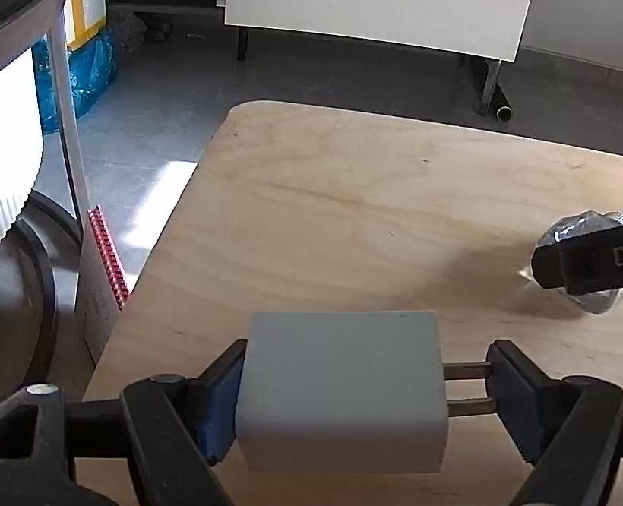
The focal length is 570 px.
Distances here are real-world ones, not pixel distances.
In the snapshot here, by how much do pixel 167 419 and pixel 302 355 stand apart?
5.0cm

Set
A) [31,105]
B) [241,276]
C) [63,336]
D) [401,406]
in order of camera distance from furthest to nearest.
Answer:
[63,336] → [31,105] → [241,276] → [401,406]

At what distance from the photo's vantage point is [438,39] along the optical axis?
1.030m

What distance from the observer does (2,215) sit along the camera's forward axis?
447mm

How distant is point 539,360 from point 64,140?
581mm

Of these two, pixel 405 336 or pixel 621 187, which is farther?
pixel 621 187

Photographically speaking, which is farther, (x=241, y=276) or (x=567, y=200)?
(x=567, y=200)

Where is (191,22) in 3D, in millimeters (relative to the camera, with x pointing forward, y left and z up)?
(1442, 338, 619)

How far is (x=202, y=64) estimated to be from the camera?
51.71 inches

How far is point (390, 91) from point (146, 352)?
1.179m

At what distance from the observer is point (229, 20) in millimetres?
1041

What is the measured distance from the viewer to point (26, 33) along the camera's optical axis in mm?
355

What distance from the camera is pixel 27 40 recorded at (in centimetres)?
36.0

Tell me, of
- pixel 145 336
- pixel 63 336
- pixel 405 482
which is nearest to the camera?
pixel 405 482

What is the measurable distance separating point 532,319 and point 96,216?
473mm

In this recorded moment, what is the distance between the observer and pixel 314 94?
1240 mm

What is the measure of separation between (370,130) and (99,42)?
96.2cm

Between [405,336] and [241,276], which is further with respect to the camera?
[241,276]

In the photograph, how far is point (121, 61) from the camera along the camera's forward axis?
1296 mm

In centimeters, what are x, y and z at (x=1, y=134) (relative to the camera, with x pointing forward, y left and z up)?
(42.7, 26.7, 9.6)

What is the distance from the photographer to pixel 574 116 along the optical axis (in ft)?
4.234

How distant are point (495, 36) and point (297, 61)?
21.02 inches

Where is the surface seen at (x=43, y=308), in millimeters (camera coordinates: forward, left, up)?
(674, 345, -73)
